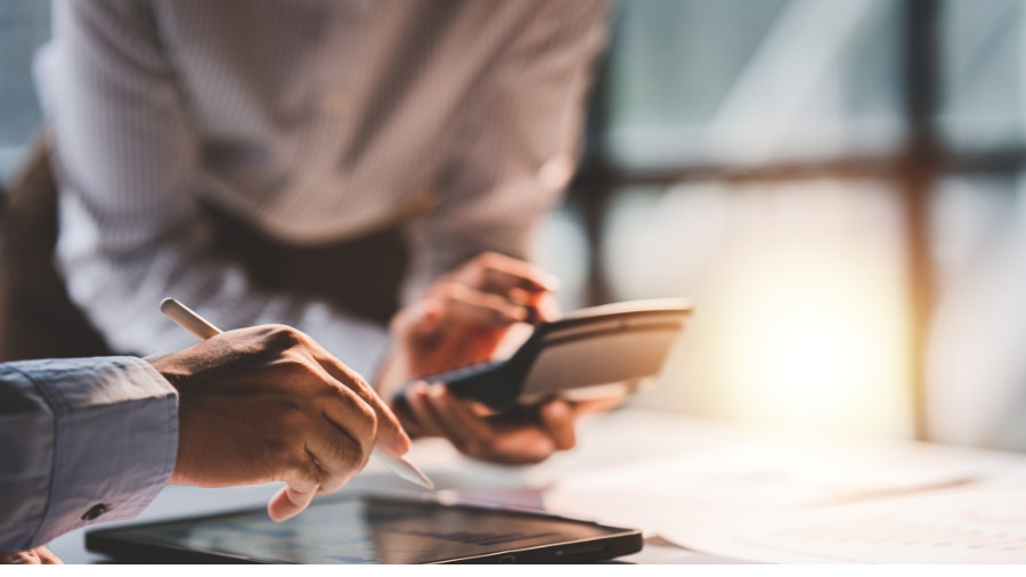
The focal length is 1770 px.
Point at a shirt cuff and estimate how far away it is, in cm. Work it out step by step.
Pixel: (106, 439)
Endpoints: (90, 523), (120, 357)
Apparent size = sqrt((120 - 90)**2 + (523 - 357)**2) = 169 px
Real size ~ 7.3 cm
Depth = focal length * real size / apparent size = 1770 * 7.3 / 169 = 76.5 cm
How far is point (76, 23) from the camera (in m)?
1.32
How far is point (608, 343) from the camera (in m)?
1.07
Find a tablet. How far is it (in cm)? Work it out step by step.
Pixel: (368, 536)
Endpoints: (86, 536), (637, 531)
Apparent size = sqrt((637 - 86)**2 + (536 - 531)**2) = 551 px
Real size ~ 27.4 cm
Depth = focal length * real size / apparent size = 1770 * 27.4 / 551 = 88.0 cm
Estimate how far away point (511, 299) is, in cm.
124.0
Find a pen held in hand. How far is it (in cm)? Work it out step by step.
Pixel: (211, 330)
Endpoints: (161, 302), (432, 487)
Apparent size = sqrt((432 - 161)**2 + (487 - 302)**2) = 328 px
Real size ~ 15.4 cm
Depth = focal length * real size / apparent size = 1770 * 15.4 / 328 = 83.1 cm
